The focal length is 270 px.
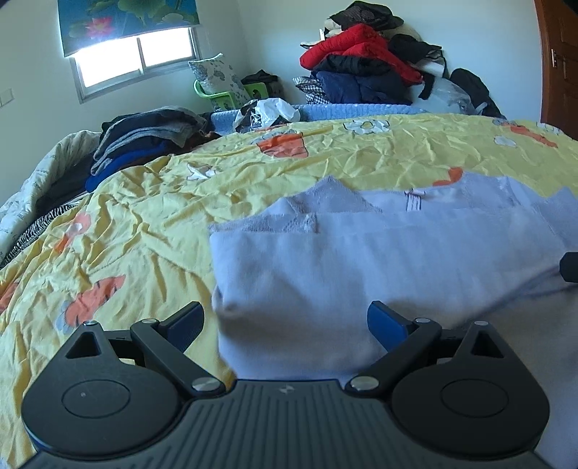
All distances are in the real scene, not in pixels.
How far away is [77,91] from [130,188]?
66.08 inches

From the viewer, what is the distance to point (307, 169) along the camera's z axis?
35.4 cm

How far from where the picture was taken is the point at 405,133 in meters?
0.43

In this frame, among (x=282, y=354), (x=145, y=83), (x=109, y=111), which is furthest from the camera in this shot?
(x=145, y=83)

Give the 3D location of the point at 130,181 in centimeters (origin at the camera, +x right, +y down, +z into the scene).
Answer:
(-27.4, -10.4, 41.4)

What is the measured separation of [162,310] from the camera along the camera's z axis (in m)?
0.19

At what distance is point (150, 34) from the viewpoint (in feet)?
4.82

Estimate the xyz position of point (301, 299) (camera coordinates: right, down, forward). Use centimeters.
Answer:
(1.0, 3.8, 17.0)

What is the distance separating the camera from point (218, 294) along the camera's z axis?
0.587ft

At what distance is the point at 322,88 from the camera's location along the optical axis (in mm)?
1298

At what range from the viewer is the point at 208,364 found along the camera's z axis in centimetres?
15.0

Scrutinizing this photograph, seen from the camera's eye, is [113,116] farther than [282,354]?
Yes

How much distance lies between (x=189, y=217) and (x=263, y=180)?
0.11m

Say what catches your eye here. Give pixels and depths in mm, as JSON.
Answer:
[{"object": "pale lavender garment", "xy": [361, 263], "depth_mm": 193}, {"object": "red jacket", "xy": [361, 50], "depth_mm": 1093}, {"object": "yellow carrot-print sheet", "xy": [144, 224], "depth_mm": 307}]

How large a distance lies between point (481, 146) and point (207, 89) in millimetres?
1892

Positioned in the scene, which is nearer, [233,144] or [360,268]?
[360,268]

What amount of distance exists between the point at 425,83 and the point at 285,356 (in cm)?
168.9

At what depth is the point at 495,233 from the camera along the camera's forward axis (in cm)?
18.6
